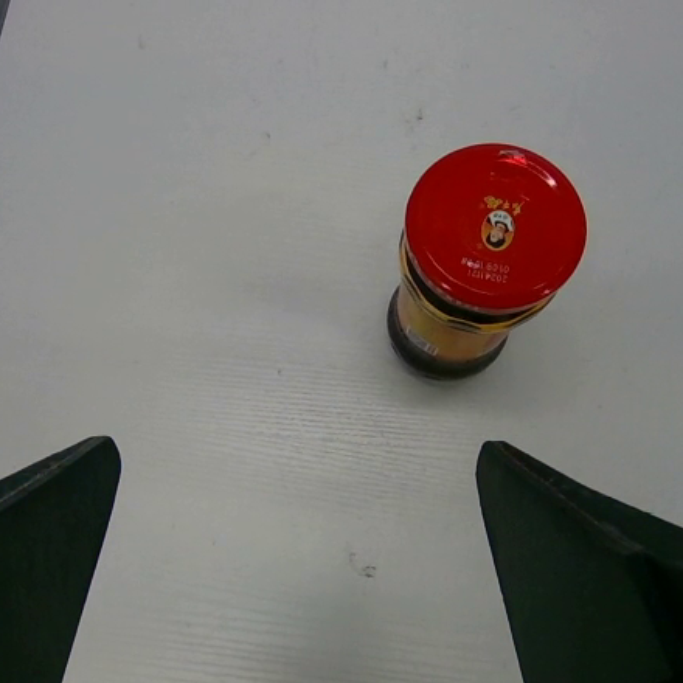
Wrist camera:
Operator: Where along the depth axis is the red lid @ <497, 225>, counting from the camera?
Robot: 21.3 cm
Operator: How far should you strafe to line up with the red lid @ <497, 225>?
Robot: right by 6.8 cm
